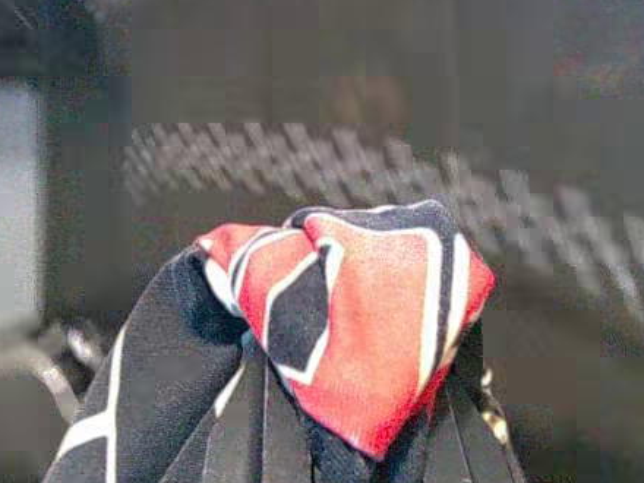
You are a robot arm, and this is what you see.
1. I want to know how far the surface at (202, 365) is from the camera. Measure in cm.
10 cm
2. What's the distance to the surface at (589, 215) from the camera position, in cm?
19 cm
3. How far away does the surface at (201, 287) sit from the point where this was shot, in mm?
101 mm
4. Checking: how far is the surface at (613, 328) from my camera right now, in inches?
8 in
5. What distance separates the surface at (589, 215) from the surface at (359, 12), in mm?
101 mm
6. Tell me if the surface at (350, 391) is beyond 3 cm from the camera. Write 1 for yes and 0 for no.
1
